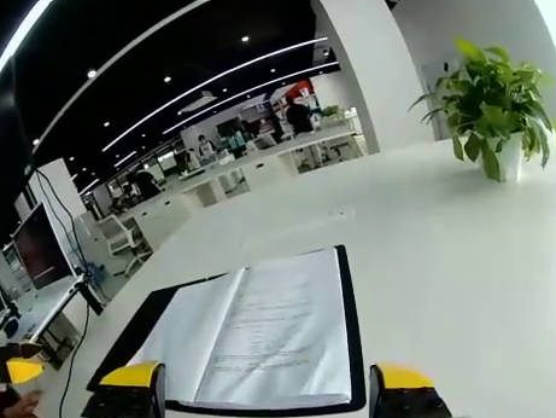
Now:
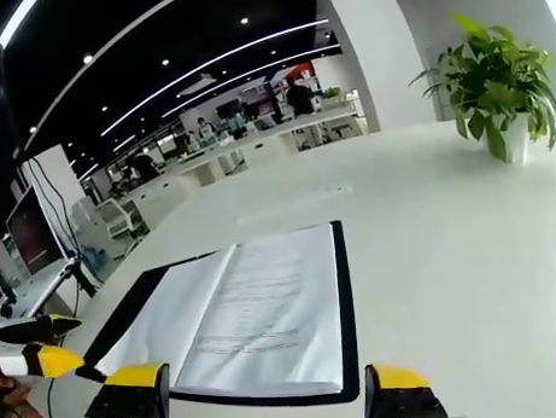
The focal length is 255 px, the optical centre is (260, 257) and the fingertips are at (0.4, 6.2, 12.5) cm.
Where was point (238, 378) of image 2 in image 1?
[254, 393]
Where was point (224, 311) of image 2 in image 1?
[238, 331]
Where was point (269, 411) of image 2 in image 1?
out of view
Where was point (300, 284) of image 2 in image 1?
[309, 306]
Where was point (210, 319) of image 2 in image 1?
[224, 339]
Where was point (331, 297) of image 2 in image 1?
[337, 318]
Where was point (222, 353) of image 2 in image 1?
[238, 370]
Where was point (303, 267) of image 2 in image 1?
[310, 290]
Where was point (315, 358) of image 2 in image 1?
[326, 373]
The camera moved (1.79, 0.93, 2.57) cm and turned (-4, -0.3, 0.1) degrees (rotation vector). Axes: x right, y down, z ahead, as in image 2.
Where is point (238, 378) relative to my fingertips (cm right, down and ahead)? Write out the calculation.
Same point in image 1: (254, 393)
Lens distortion: too large to triangulate
Depth by eye ≈ 23.5 cm
Right of the camera ≈ -2.3 cm
Down from the camera ≈ 12.1 cm
Offset = (right, down, depth) - fingertips = (-2.3, 12.1, 23.5) - (0.4, 6.2, 12.5) = (-2.7, 5.9, 11.0) cm
Between the fingers? no
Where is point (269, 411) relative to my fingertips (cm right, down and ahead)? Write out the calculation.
Same point in image 1: out of view, so can't triangulate
Depth by eye ≈ 20.4 cm
Right of the camera ≈ 0.8 cm
Down from the camera ≈ 14.1 cm
Offset = (right, down, depth) - fingertips = (0.8, 14.1, 20.4) - (0.4, 6.2, 12.5) = (0.4, 7.9, 7.9) cm
Between the fingers? no
